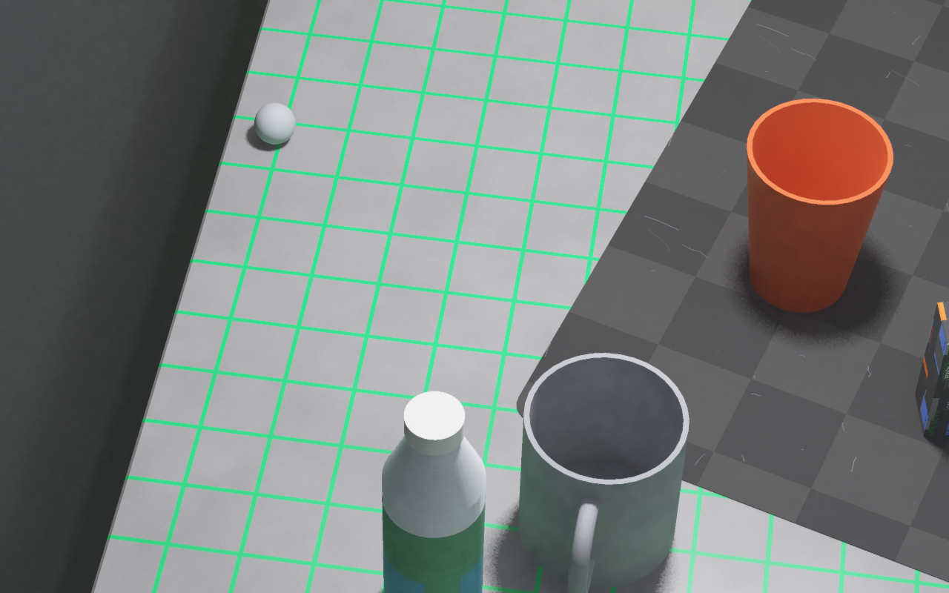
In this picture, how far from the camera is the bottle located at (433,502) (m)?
1.2m

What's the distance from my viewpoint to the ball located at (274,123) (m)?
1.6m

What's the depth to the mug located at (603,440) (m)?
1.4m

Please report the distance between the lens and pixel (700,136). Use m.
1.6m

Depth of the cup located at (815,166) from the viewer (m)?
1.5m

